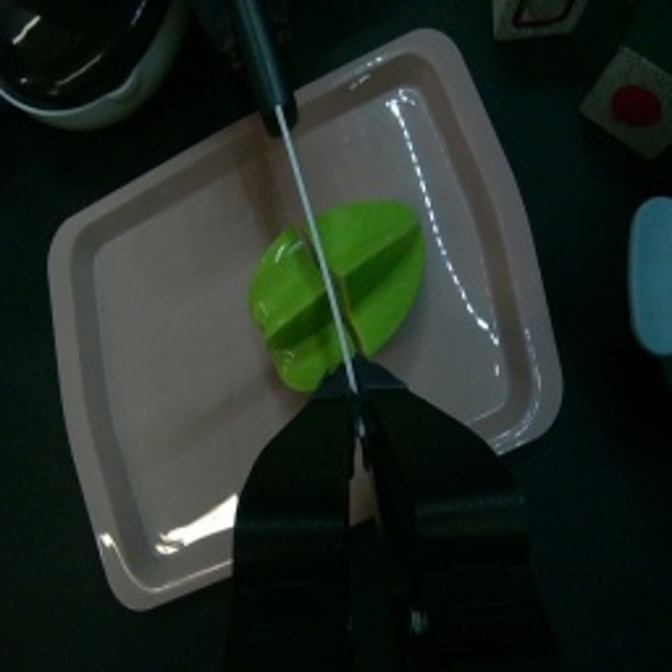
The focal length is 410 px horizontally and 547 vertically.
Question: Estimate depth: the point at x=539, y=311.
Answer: 0.177 m

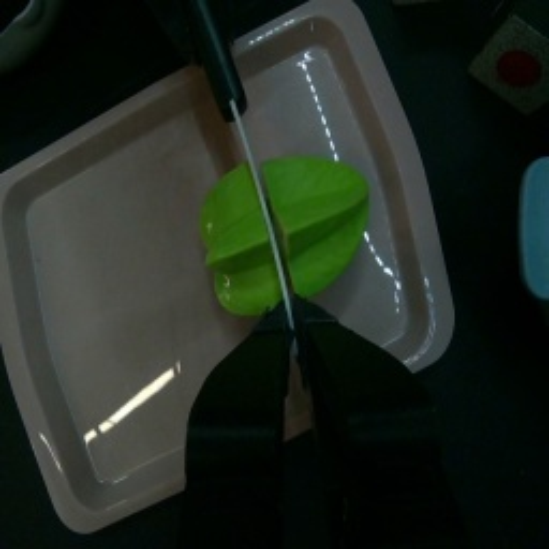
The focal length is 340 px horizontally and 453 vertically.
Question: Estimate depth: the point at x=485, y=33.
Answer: 0.188 m

